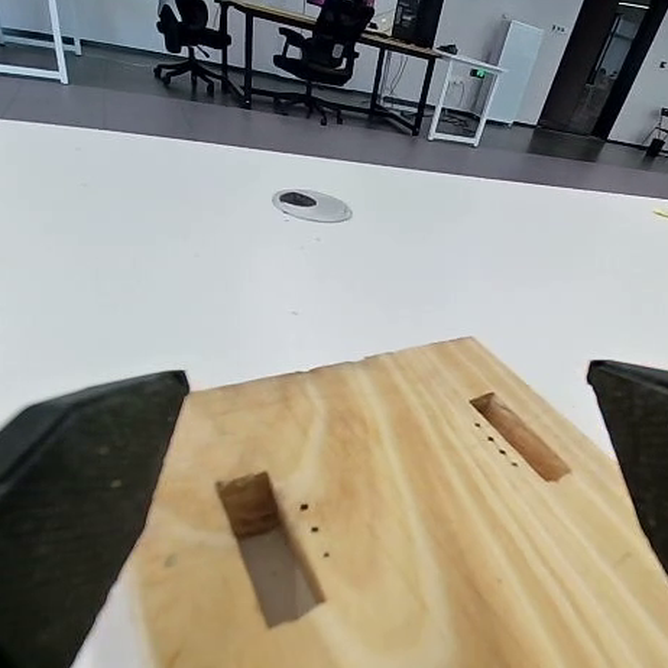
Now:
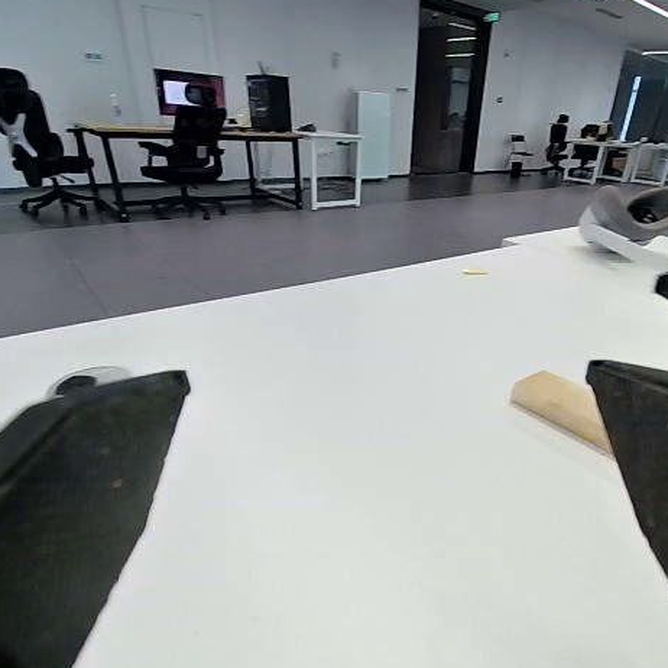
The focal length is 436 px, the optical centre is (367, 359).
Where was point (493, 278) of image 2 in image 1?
out of view
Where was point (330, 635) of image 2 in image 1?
hidden
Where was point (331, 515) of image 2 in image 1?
hidden
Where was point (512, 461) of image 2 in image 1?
out of view
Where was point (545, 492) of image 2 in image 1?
out of view
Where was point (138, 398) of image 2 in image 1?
on the gripper
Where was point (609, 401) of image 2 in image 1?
on the gripper
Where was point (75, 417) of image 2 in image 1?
on the gripper
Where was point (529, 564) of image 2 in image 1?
out of view
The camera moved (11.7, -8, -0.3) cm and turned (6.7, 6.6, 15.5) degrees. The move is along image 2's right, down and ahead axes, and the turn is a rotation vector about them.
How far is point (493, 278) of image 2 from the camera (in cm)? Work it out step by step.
Match in image 1: out of view, so can't triangulate
Depth by eye: about 67.1 cm
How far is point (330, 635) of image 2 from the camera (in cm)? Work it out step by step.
Match in image 1: hidden, so can't triangulate
Depth by eye: about 19.2 cm
